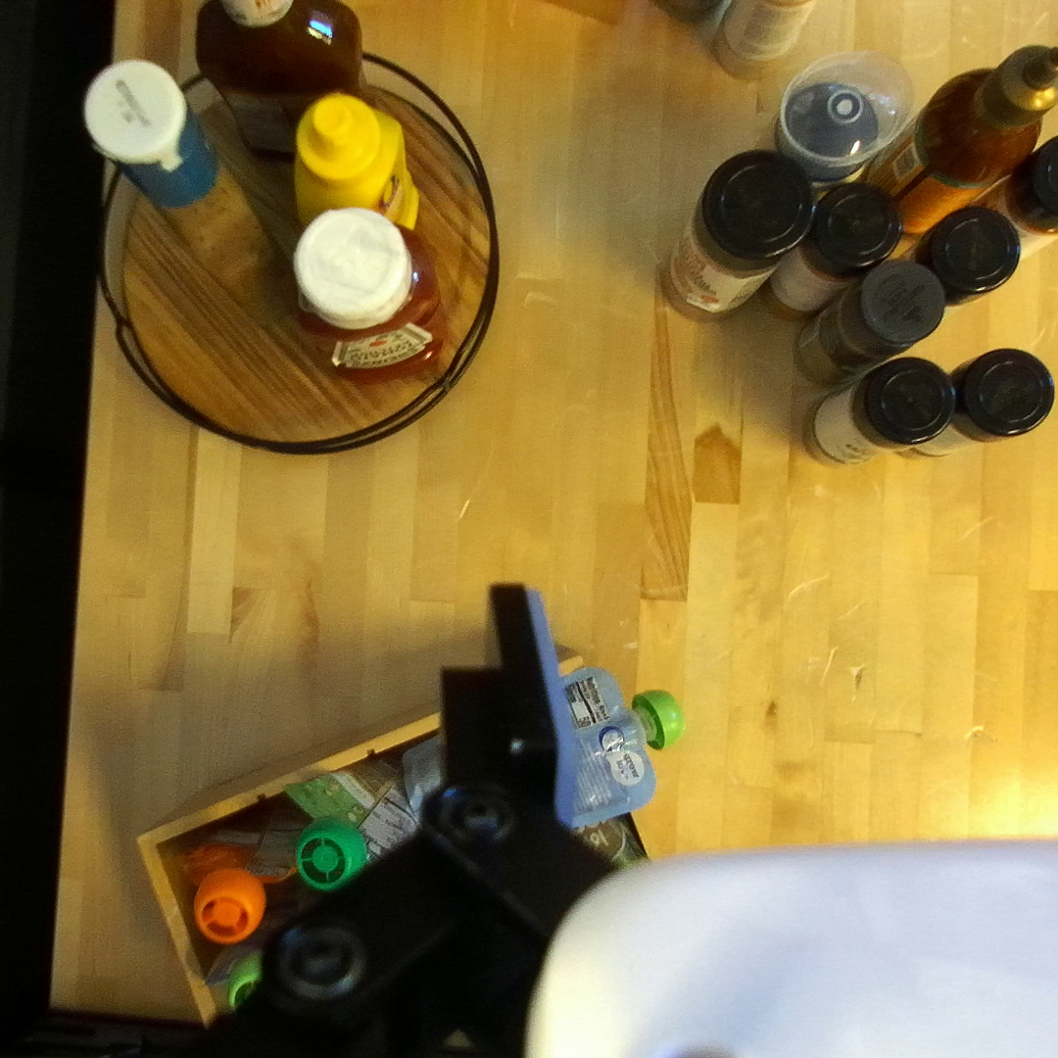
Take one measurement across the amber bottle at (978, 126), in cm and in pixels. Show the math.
Real size ≈ 5.5 cm
Edge pixels: (945, 83), (1012, 170)
Size in pixels = √((1012 − 945)² + (170 − 83)²) = 110 px
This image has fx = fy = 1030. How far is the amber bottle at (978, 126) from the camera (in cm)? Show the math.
Depth = focal length × real size / size in pixels = 1030 × 5.5 / 110 = 51.5 cm
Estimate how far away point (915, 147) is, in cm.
54.1
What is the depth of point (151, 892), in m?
0.65
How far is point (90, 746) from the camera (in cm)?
65.8
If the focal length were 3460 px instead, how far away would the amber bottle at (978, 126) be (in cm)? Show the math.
Depth = focal length × real size / size in pixels = 3460 × 5.5 / 110 = 173.0 cm
